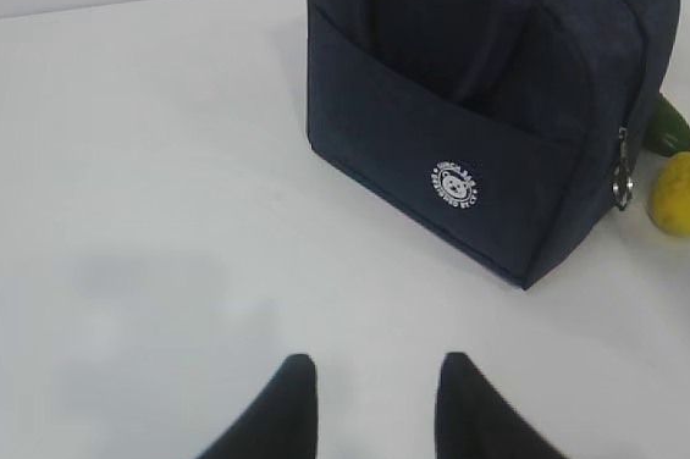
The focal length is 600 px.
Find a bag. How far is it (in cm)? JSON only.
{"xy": [500, 99], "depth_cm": 32.3}
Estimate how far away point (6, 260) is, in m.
0.426
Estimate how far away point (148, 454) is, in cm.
34.4
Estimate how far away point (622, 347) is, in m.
0.380
